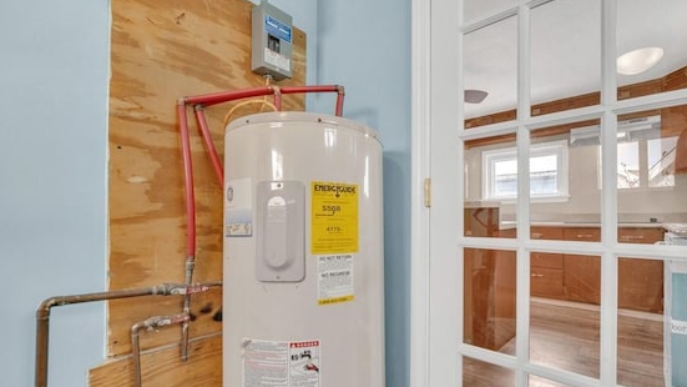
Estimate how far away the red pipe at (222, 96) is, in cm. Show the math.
Edges: (178, 103), (277, 88)
True size ≈ 33.6 cm
Size in the image = √((277 - 178)² + (103 - 88)²) = 100 px
Focal length ≈ 330 px
Distance = focal length · true size / size in the image = 330 · 33.6 / 100 = 110.9 cm
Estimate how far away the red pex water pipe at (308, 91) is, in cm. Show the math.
Edges: (280, 88), (342, 113)
True size ≈ 25.4 cm
Size in the image = √((342 - 280)² + (113 - 88)²) = 67 px
Distance = focal length · true size / size in the image = 330 · 25.4 / 67 = 125.1 cm
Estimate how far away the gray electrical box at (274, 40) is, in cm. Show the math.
Edges: (272, 5), (271, 76)
True size ≈ 29.0 cm
Size in the image = √((272 - 271)² + (76 - 5)²) = 71 px
Distance = focal length · true size / size in the image = 330 · 29.0 / 71 = 134.8 cm
